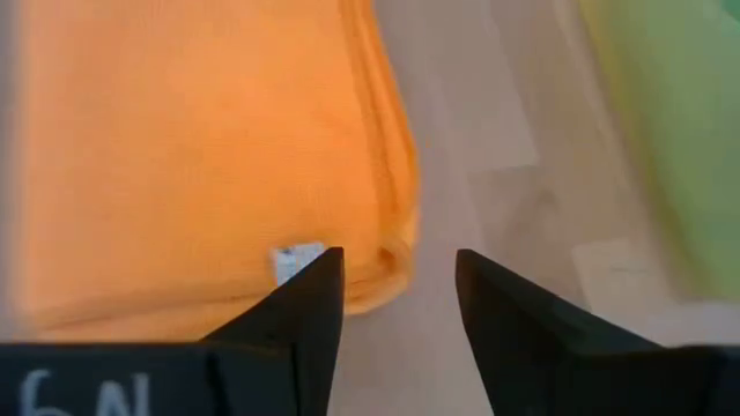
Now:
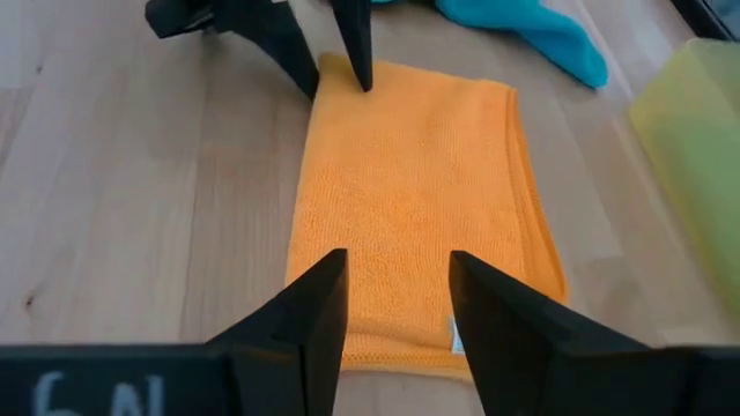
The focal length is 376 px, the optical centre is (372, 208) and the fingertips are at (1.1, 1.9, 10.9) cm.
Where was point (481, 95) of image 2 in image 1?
out of view
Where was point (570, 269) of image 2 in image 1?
[462, 179]
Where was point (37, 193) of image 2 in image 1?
out of view
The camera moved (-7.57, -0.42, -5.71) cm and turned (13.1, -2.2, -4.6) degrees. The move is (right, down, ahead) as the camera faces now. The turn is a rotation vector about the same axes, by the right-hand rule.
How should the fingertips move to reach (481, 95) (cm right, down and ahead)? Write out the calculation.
Match in image 1: out of view, so can't triangulate
Depth ≈ 28.6 cm
Right of the camera = (x − centre x) × depth / focal length = (481 − 372) × 28.6 / 376 = 8.3 cm
Down from the camera = (y − centre y) × depth / focal length = (95 − 208) × 28.6 / 376 = -8.6 cm
From the fingertips = (right, down, depth) − fingertips = (8.3, -8.6, 28.6) − (1.1, 1.9, 10.9) = (7.2, -10.5, 17.7) cm
Would closing now pinch that exact spot? no
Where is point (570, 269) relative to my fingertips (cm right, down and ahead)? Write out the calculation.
Match in image 1: (462, 179)
Lens distortion: small
With the camera's turn undone = (462, 179) rotated by (-13.1, 2.2, 4.6) degrees = (477, 274)
Parallax in x = 477 − 570 = -93 px
Pixels from centre = 477 − 372 = 105 px
Depth = (focal length × move right − pixels from centre × move ahead) / parallax = (376 × (-7.57) − 105 × (-5.71)) / (-93) = (-2846.32 − (-599.55)) / (-93) = -2246.77 / (-93) = 24.2 cm
Right of the camera ≈ 12.9 cm
Down from the camera ≈ 4.0 cm
From the fingertips = (right, down, depth) − fingertips = (12.9, 4.0, 24.2) − (1.1, 1.9, 10.9) = (11.8, 2.1, 13.3) cm
Would closing now pinch that exact spot? no
